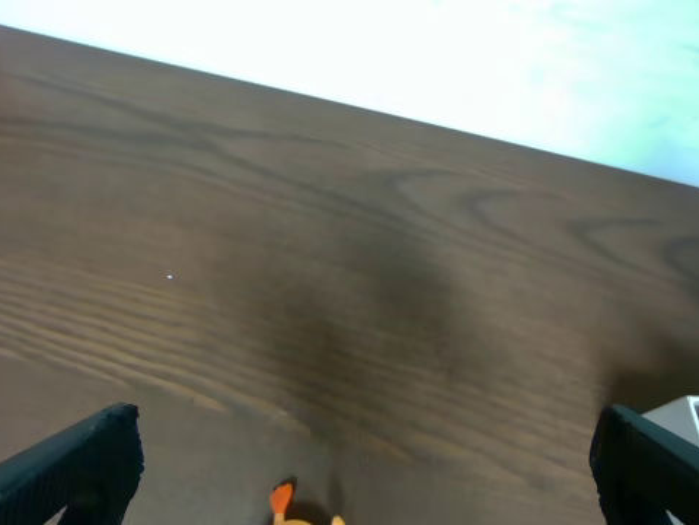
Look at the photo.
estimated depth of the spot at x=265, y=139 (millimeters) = 489
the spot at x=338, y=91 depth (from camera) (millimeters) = 515
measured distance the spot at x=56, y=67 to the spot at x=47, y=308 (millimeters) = 298
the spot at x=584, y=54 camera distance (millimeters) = 422
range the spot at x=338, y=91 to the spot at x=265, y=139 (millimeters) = 99
